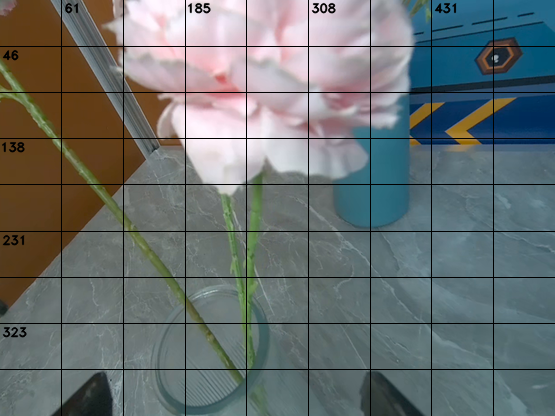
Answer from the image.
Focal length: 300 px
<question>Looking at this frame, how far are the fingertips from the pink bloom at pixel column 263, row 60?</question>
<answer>I'd put it at 3.4 inches.</answer>
